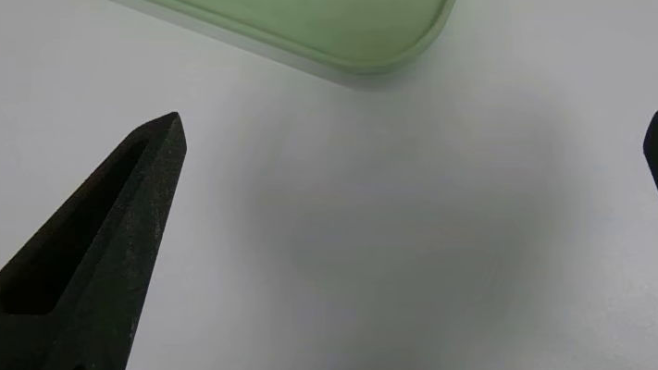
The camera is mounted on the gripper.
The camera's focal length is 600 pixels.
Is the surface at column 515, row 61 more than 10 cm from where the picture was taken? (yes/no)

yes

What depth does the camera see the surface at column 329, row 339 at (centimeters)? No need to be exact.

23 cm

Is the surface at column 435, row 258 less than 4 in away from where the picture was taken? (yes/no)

no

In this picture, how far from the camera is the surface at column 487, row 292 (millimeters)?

218 mm

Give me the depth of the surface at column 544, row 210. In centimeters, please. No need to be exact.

22 cm

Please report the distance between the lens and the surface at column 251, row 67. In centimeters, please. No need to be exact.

26 cm

